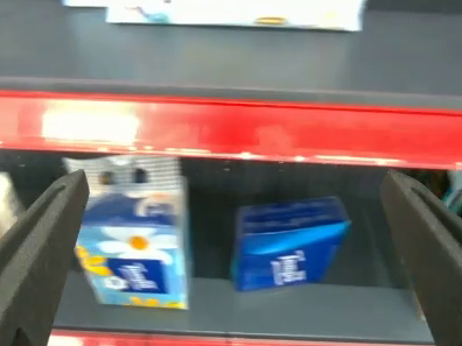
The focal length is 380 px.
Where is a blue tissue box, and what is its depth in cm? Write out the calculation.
Position in the image: (291, 233)
Opposite edges: (236, 249), (343, 237)
Span in pixels = √((343 − 236)² + (249 − 237)²) = 108 px
Actual span ≈ 14.1 cm
Distance = focal length × actual span / span in pixels = 380 × 14.1 / 108 = 49.6 cm
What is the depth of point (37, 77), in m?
0.248
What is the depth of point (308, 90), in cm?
24.1
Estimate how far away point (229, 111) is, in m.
0.242
